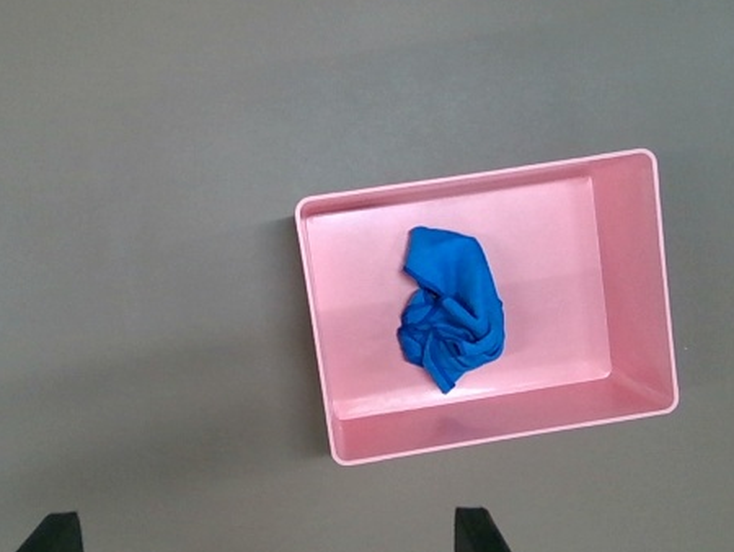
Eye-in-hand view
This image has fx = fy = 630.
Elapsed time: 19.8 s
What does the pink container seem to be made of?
plastic
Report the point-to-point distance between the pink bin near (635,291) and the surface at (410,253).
217 mm.
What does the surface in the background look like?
a plain grey surface
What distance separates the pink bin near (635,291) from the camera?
626 mm.
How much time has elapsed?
19.8 s
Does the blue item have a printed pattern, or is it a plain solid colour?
plain solid colour
